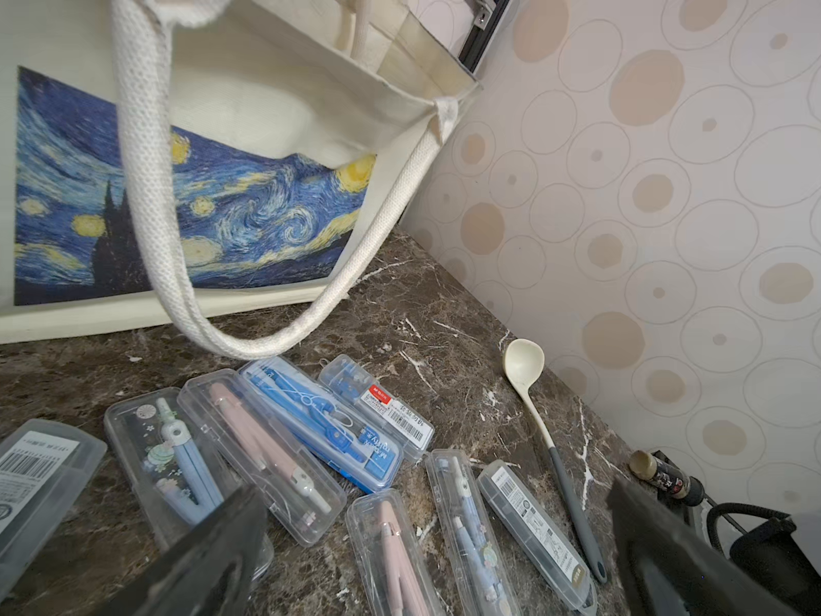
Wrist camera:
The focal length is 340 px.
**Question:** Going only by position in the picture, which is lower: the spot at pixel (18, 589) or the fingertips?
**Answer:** In the picture, the spot at pixel (18, 589) appears lower than the fingertips.

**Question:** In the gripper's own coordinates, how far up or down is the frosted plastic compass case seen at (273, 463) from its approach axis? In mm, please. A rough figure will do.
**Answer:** It's 117 mm down.

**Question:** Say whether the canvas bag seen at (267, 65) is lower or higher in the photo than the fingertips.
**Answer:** In the photo, the canvas bag seen at (267, 65) appears higher than the fingertips.

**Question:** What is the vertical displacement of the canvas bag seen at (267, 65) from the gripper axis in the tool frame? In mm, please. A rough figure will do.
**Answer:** Approximately 112 mm up.

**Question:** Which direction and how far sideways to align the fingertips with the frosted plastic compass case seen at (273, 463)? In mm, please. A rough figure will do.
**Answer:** Probably 116 mm to the left.

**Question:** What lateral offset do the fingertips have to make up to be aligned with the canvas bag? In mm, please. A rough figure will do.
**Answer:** 88 mm to the left, approximately.

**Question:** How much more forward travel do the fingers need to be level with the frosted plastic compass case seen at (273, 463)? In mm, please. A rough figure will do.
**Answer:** Something like 111 mm.

